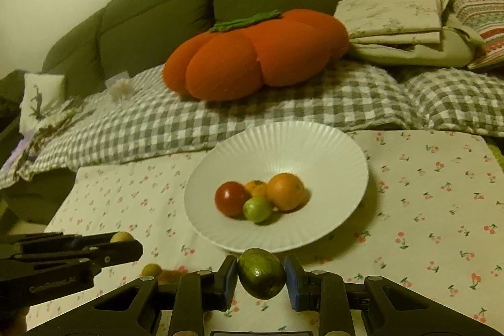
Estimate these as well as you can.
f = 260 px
Input: Toward the dark green fruit at pixel (261, 270): does the big orange fruit at pixel (286, 191) go closer to the camera or farther from the camera?
Output: closer
Input: Looking at the dark green fruit at pixel (261, 270), would the white plate at pixel (326, 159) have to come closer to the camera or go farther from it to end up there?
Output: closer
Input: In comparison to the dark green fruit at pixel (261, 270), how is the red fruit at pixel (231, 194) placed relative to the camera: closer or farther?
Output: farther
Input: The cherry-print cloth at pixel (437, 224) is where the big orange fruit at pixel (286, 191) has to end up. Which way does it move, left or right?
Output: right
Input: Moving the red fruit at pixel (231, 194) toward the white plate at pixel (326, 159): is that a move to the left or to the right in this view?
Output: right
Input: Would the red fruit at pixel (231, 194) be too wide to fit between fingers spread 50 millimeters apart? Yes or no?
Output: no
Input: The white plate at pixel (326, 159) is the goal: which vertical direction on screen gets the cherry-print cloth at pixel (437, 224) there?
Output: up
